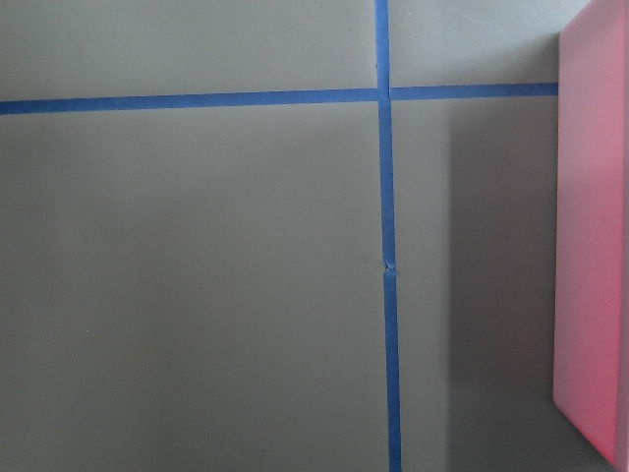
closest to lens, point x=593, y=22 or point x=80, y=66: point x=593, y=22
point x=18, y=302 depth (from camera): 13.9 inches
direct distance point x=48, y=113–point x=208, y=246: 6.2 inches
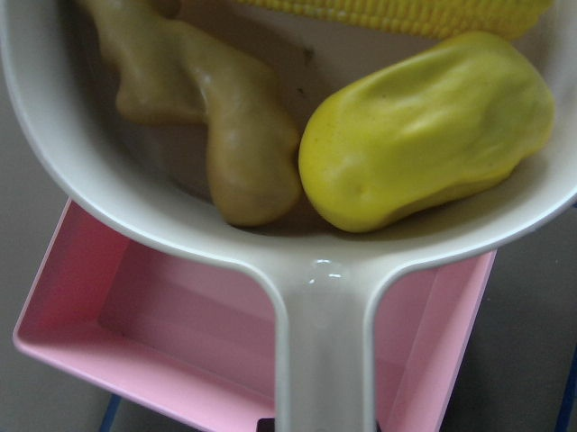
closest to lens, point x=505, y=212 or point x=205, y=152: point x=505, y=212
point x=156, y=349 depth (from camera): 16.1 inches
direct distance point x=205, y=152–point x=434, y=127: 3.7 inches
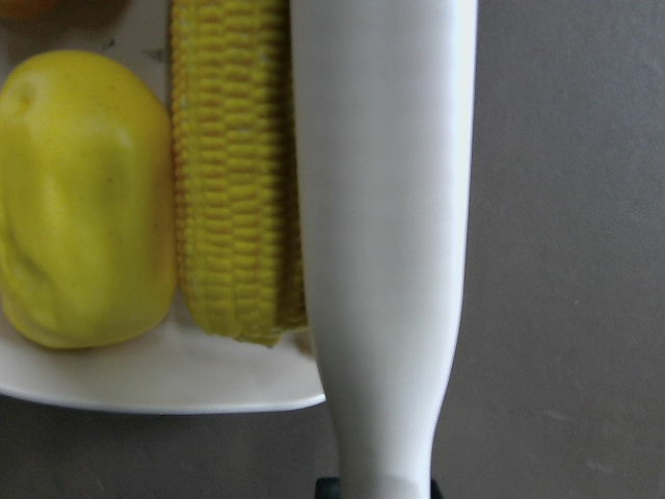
closest to lens, point x=57, y=161 or point x=416, y=181: point x=416, y=181
point x=136, y=321 depth (from camera): 6.3 inches
direct distance point x=206, y=267–point x=198, y=165: 1.0 inches
